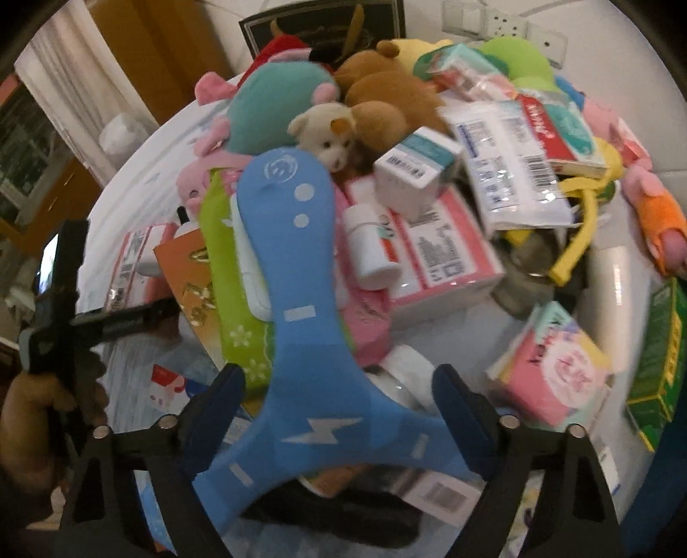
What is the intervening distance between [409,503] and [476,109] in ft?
0.935

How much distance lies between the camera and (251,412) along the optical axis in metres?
0.144

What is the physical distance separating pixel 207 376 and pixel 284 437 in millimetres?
123

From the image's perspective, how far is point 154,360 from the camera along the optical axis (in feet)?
0.725

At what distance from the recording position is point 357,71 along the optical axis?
19.8cm

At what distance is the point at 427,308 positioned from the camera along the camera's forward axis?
0.563 ft

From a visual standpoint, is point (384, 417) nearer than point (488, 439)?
No

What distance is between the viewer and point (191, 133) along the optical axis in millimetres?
402

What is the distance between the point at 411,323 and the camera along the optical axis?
0.615 ft

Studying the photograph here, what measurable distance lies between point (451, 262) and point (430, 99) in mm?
137

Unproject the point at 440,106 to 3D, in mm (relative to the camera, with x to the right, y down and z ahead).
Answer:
(82, -150, 162)

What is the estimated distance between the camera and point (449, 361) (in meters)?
0.182

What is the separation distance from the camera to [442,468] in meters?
0.123

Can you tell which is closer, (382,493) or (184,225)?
(382,493)

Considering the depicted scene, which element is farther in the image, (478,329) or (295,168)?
(478,329)

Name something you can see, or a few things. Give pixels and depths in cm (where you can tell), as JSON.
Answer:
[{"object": "green box", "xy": [657, 356]}, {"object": "pink pack", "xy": [442, 253], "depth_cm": 16.3}, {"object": "brown plush", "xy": [386, 99], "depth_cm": 16.3}, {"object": "small cream bear", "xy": [326, 133], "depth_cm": 16.8}, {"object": "blue three-armed toy", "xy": [300, 300], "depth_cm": 13.1}, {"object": "white bottle", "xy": [369, 244], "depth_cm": 14.9}]

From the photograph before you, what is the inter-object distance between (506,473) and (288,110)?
24.0cm

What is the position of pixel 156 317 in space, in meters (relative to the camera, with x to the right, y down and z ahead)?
(-0.153, 0.020, 0.184)
